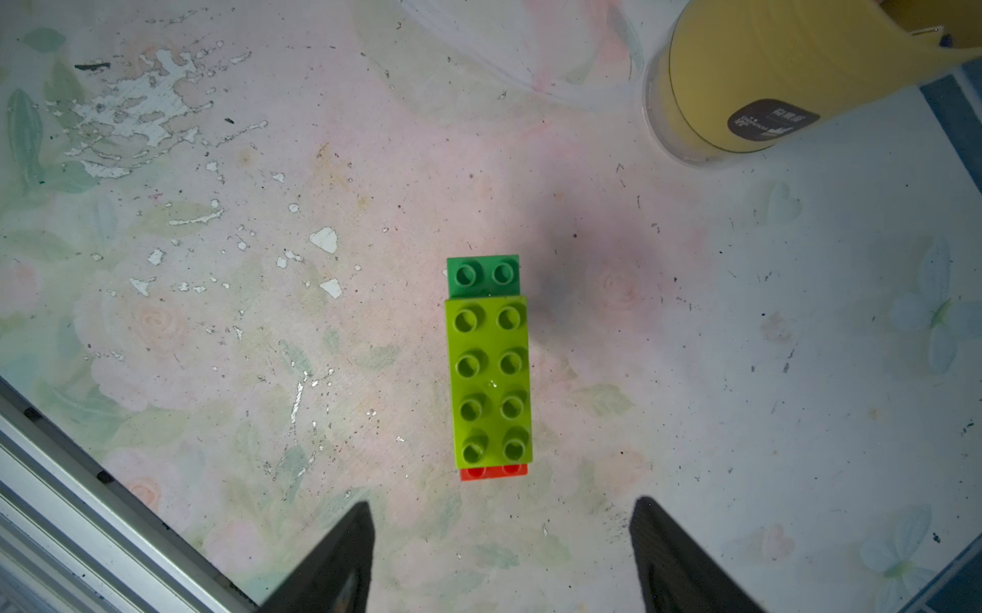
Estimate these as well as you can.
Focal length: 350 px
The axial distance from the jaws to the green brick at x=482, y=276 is 8.2 cm.
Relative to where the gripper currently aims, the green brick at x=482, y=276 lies 0.7 cm to the left and 3.4 cm up.
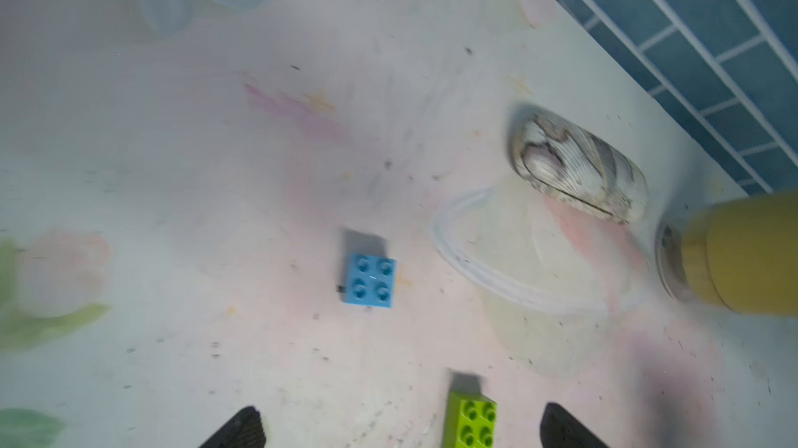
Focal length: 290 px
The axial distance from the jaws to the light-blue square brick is 10.7 cm.
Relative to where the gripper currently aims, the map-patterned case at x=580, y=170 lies 15.7 cm to the right and 2.4 cm up.
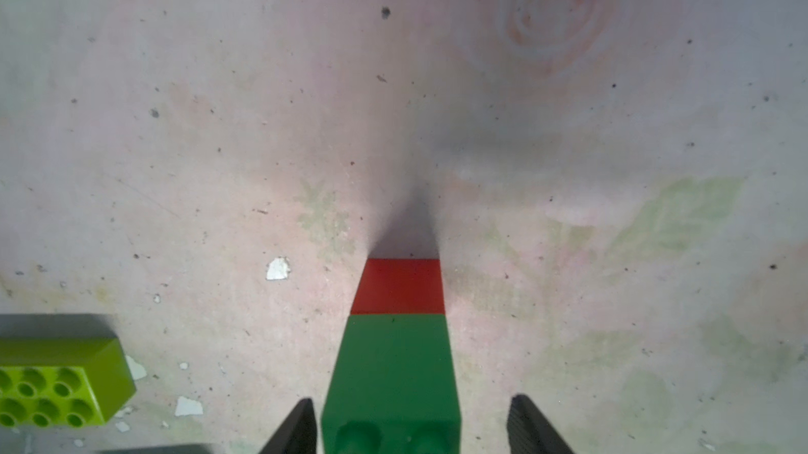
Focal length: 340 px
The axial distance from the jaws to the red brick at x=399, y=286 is 4.0 cm.
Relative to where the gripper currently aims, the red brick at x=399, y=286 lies 0.3 cm to the left and 0.9 cm up.
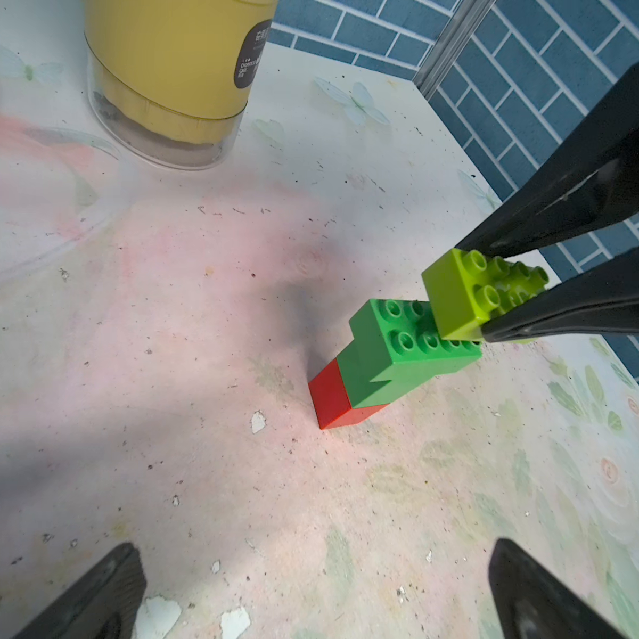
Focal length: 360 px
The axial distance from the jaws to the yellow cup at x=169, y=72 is 19.8 cm.
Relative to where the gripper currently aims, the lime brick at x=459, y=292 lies 5.7 cm to the right and 4.0 cm up.
